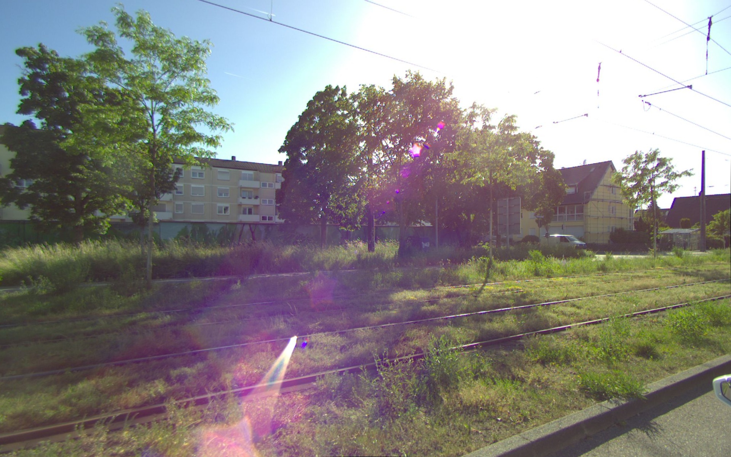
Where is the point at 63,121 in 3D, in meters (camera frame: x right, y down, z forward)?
(-14.83, -5.12, 18.21)

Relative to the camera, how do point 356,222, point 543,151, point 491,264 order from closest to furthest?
point 491,264 < point 356,222 < point 543,151

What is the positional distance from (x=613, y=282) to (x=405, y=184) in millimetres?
12281

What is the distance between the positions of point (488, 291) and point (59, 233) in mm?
25000

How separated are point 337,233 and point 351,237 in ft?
4.56

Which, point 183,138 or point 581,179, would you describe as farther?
point 581,179

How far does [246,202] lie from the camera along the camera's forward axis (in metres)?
64.4

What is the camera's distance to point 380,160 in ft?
74.6

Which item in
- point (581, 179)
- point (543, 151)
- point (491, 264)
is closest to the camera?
point (491, 264)

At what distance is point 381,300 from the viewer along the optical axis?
8331 mm

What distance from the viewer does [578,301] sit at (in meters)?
8.03

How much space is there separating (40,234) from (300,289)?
21.5 m

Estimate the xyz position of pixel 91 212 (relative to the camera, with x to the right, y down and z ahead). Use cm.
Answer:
(-1458, -95, 1977)

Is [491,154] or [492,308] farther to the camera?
[491,154]

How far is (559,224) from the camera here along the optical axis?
5328 cm

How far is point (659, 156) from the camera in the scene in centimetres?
2055

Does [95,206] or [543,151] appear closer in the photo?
[95,206]

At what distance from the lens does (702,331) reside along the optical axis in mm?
5547

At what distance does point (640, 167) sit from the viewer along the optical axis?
824 inches

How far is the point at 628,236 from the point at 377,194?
120 ft

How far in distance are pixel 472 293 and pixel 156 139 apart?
849 cm

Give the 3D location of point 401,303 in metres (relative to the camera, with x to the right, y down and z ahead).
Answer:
(0.68, 1.44, 7.78)

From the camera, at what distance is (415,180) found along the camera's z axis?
22003 mm
